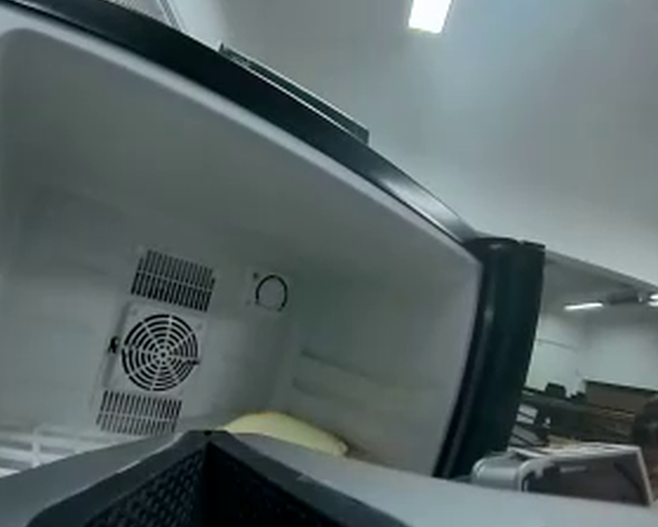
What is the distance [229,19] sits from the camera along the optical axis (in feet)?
6.974

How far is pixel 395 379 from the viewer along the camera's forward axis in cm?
34.5

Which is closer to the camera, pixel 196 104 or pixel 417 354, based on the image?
pixel 196 104

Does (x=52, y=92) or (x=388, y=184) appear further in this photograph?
(x=388, y=184)

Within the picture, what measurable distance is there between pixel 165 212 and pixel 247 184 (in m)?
0.133

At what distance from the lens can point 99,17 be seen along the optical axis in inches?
4.15

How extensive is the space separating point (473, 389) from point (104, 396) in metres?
0.341

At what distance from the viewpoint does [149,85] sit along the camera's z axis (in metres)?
0.126

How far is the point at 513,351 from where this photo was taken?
1.025 feet

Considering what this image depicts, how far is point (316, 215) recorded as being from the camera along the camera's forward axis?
25.6 cm

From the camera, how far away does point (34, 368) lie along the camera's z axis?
0.236 meters

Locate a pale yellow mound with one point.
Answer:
[280,431]

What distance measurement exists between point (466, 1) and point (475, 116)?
94.0 centimetres

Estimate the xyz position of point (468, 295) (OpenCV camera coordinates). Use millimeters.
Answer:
(124, 27, 326)

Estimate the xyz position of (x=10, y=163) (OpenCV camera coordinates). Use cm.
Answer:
(-19.1, -6.5, 15.5)

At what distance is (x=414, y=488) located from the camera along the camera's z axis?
3.20 inches

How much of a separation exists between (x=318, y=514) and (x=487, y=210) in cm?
310.2

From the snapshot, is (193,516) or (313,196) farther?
(313,196)
